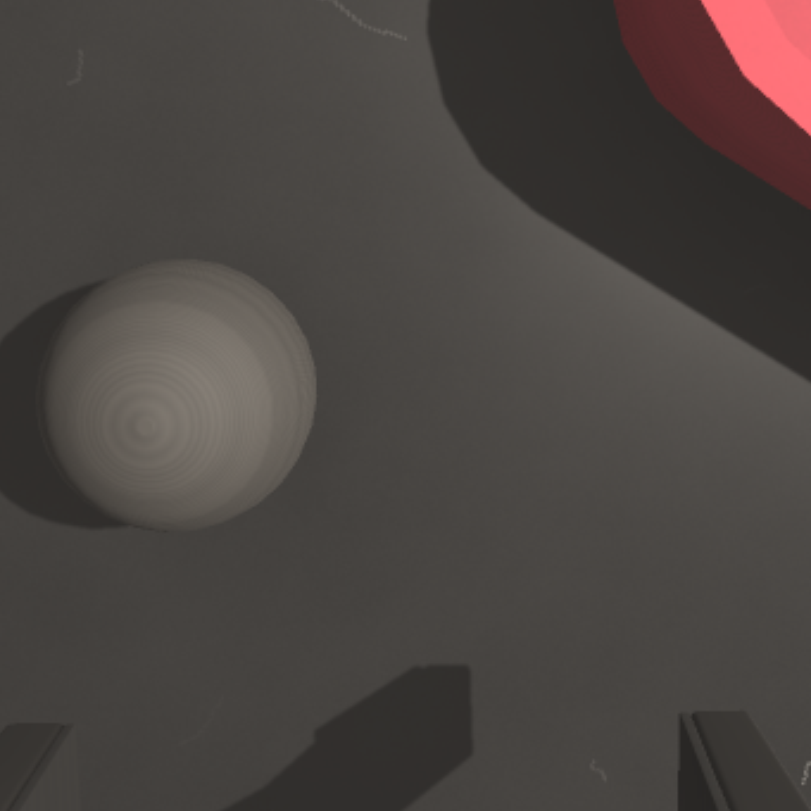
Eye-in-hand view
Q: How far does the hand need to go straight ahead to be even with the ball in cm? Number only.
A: 1.4
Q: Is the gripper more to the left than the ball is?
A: no
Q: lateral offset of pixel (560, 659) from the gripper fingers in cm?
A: right: 2.8
